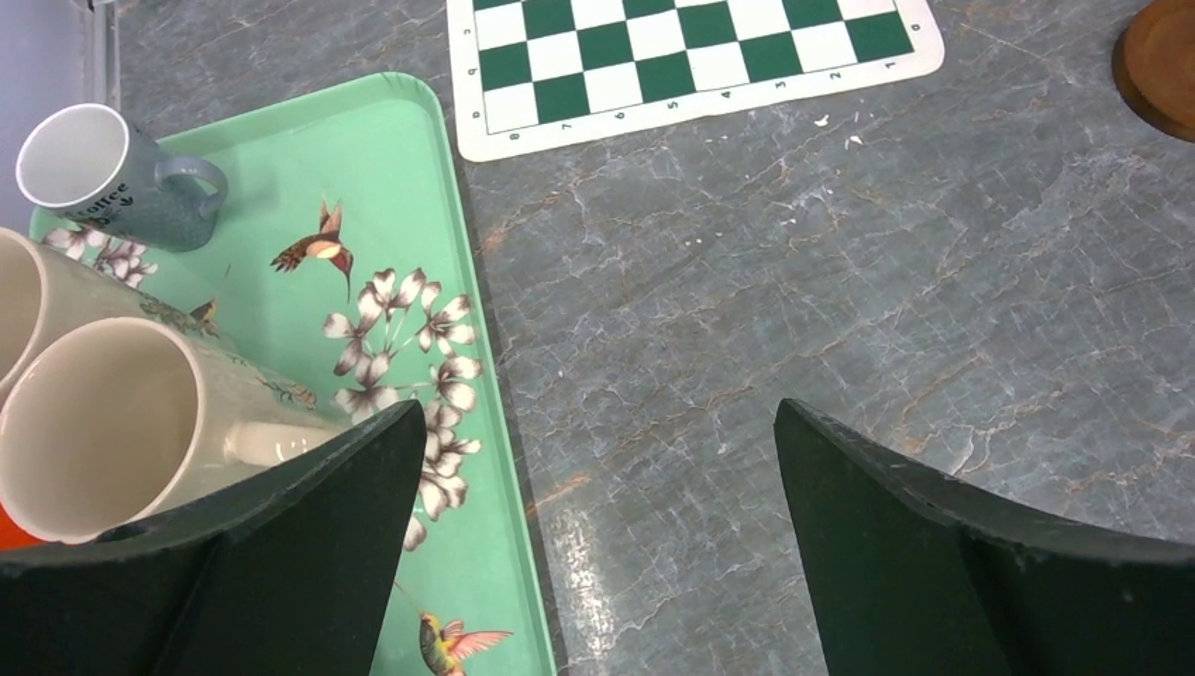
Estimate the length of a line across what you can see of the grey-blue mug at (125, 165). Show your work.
Real span ≈ 6.6 cm
Endpoints: (103, 231), (139, 128)
Span in pixels = sqrt((139 - 103)^2 + (231 - 128)^2) = 109 px
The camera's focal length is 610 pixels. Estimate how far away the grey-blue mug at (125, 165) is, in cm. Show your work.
Distance from the camera = focal length * real span / span in pixels = 610 * 6.6 / 109 = 36.9 cm
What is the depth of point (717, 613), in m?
0.33
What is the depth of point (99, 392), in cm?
28.0
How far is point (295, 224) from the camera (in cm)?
42.2
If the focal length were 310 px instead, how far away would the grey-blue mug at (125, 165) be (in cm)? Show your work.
Distance from the camera = focal length * real span / span in pixels = 310 * 6.6 / 109 = 18.8 cm
